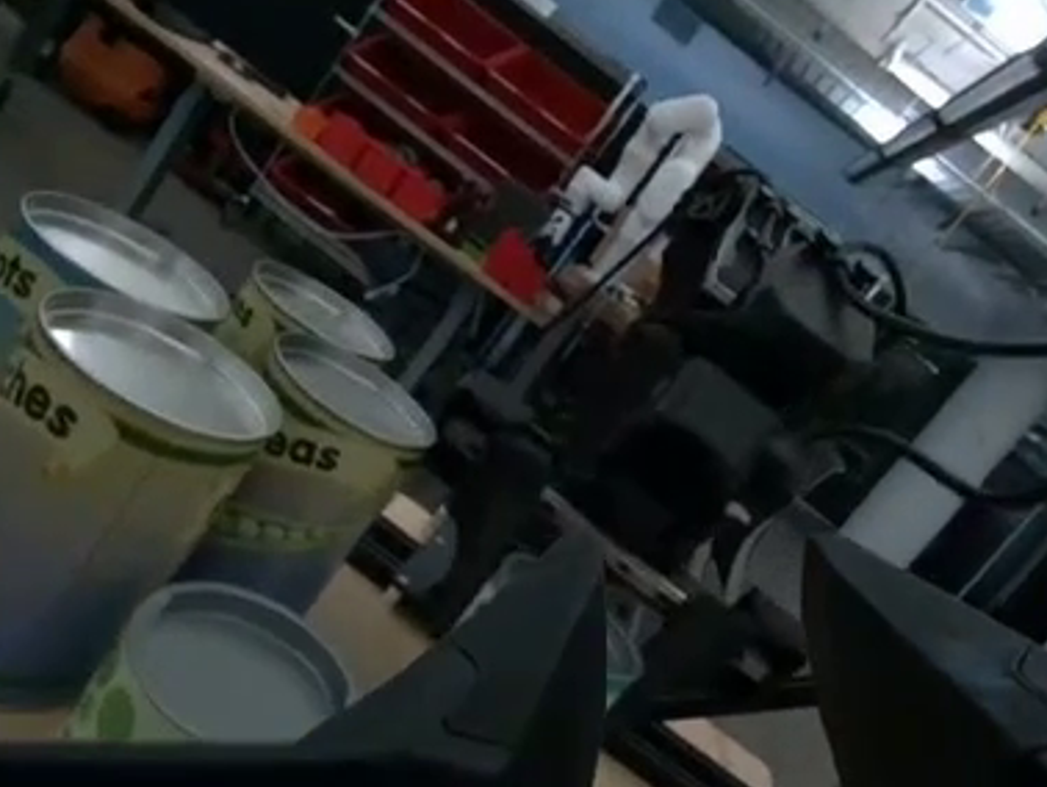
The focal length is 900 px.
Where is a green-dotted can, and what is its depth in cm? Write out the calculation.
Pixel: (220, 674)
Edge pixels: (106, 662), (336, 662)
Apparent size = 336 - 106 = 230 px
Actual size ≈ 6.2 cm
Distance = focal length × actual size / apparent size = 900 × 6.2 / 230 = 24.3 cm
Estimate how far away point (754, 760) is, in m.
0.920
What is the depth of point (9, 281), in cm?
26.1
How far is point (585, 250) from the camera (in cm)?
273.0
